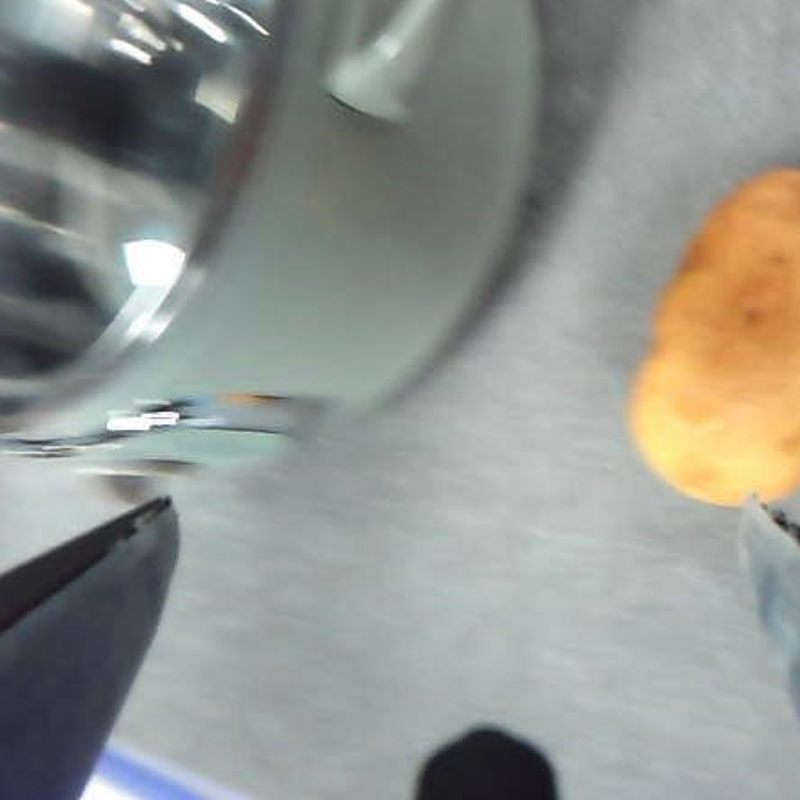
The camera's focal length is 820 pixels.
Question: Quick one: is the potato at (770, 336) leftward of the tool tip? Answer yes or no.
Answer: no

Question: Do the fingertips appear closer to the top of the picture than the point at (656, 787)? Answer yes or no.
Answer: yes

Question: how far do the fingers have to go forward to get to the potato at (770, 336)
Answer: approximately 3.1 in

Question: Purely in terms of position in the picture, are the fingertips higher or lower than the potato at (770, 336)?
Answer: lower

